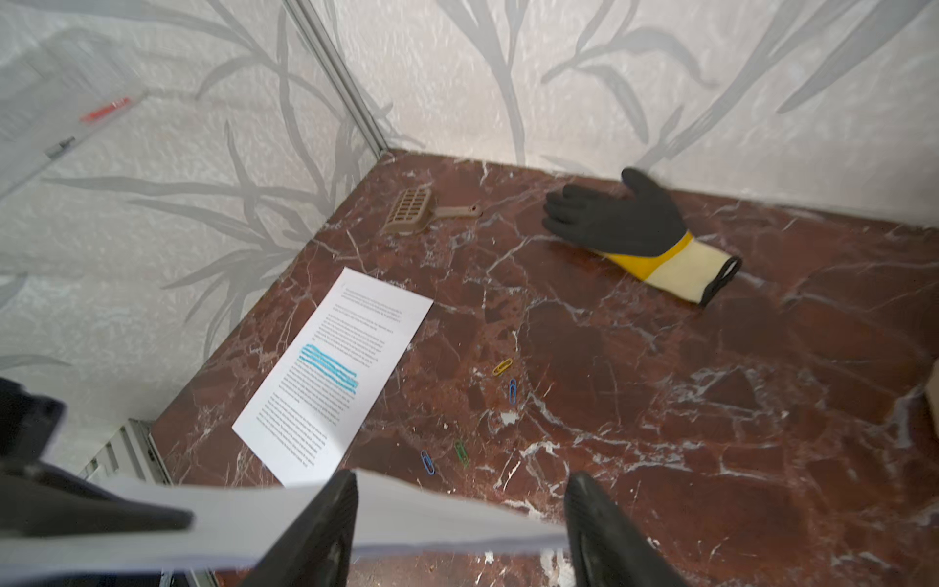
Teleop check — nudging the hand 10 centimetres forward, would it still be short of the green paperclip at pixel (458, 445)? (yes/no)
yes
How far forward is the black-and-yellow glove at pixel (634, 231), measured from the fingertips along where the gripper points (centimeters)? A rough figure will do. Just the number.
34
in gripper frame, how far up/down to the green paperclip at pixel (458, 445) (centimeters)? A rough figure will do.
down 23
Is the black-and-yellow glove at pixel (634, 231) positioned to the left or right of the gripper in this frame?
right
